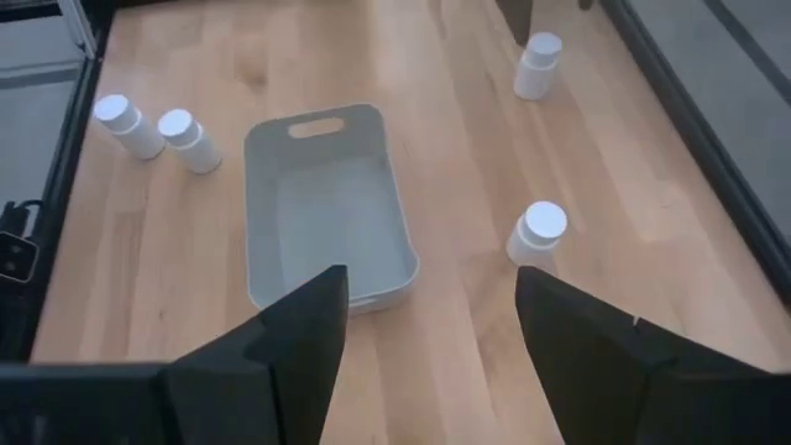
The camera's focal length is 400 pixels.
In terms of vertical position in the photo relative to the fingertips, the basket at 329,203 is further up.
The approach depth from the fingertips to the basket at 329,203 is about 12.7 inches.
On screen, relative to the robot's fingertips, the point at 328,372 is lower.
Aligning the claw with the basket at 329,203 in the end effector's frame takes 3.4 inches to the left and 3.1 inches down.
